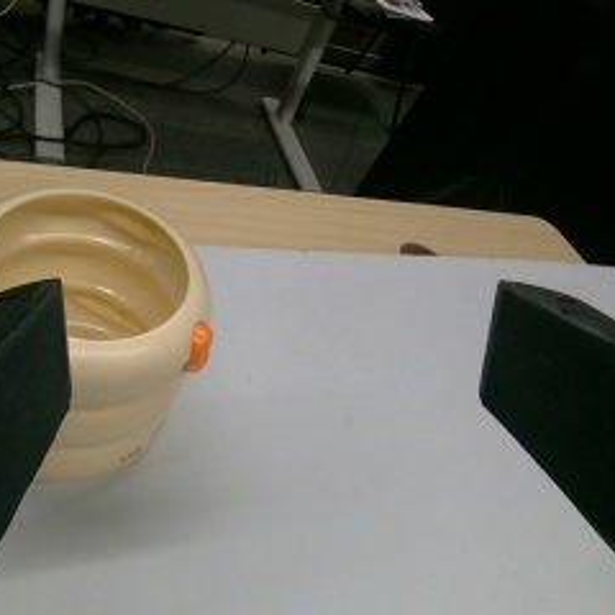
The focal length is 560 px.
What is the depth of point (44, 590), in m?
0.223
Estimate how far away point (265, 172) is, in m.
1.582
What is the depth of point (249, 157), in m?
1.606
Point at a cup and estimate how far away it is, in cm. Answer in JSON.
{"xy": [75, 237], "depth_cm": 25.0}
